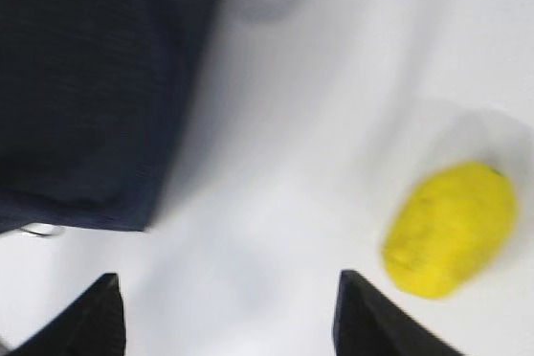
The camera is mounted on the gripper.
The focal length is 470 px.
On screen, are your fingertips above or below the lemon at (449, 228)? below
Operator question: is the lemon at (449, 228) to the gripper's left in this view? no
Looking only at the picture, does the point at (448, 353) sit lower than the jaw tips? yes
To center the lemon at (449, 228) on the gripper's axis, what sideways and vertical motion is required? right 0.102 metres, down 0.024 metres
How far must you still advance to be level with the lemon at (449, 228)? 0.086 metres
